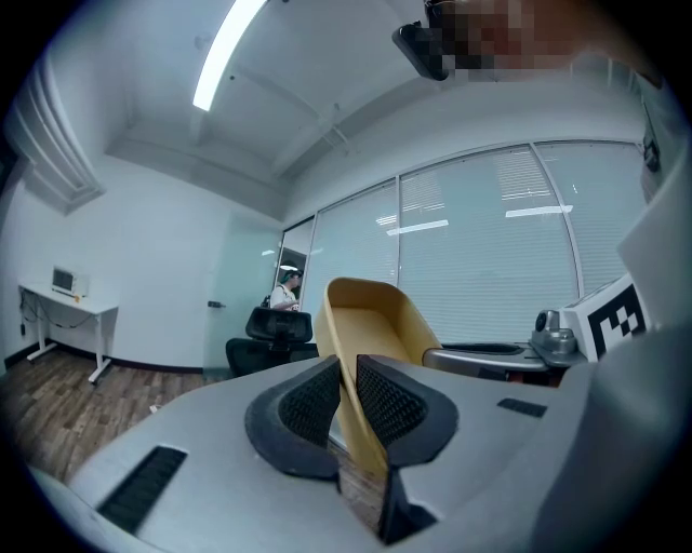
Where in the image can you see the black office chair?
<266, 339>

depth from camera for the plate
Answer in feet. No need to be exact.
Not in view

